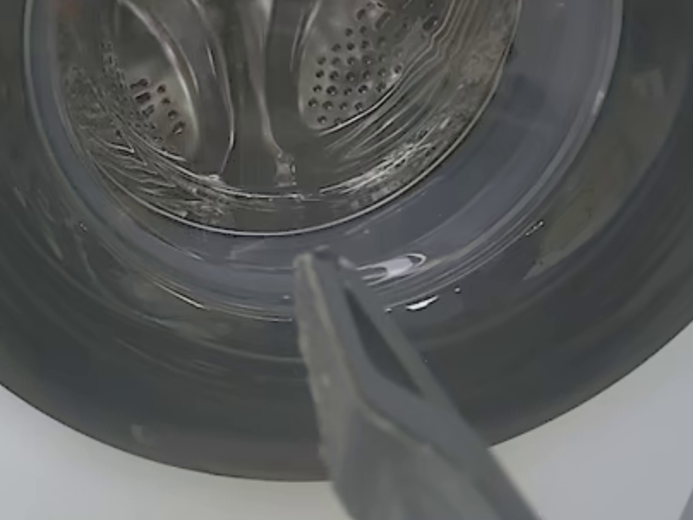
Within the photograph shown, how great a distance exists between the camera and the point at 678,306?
19.90 inches

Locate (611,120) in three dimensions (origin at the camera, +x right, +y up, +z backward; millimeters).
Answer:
(135, 73, -476)

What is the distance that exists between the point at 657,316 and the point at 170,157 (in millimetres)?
287

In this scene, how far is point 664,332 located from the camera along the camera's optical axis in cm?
51.0

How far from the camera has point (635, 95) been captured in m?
0.47

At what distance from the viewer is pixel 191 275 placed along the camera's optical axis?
0.51 metres

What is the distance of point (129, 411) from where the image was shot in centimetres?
48.6

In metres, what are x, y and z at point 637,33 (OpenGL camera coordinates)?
(0.141, 0.113, -0.454)

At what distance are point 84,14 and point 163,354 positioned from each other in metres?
0.20

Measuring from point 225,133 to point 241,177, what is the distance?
3.1cm

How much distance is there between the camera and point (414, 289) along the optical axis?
52.1 centimetres

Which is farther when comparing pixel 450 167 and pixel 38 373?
pixel 450 167

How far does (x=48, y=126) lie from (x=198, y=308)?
0.457 ft

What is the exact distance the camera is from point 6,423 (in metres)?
0.51

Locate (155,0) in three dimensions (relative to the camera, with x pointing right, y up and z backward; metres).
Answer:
(-0.104, 0.145, -0.453)

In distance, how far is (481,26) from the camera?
515mm

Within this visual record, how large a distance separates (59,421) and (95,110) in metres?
0.18

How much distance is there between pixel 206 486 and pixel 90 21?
0.32 meters

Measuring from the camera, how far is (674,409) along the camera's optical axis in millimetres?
618
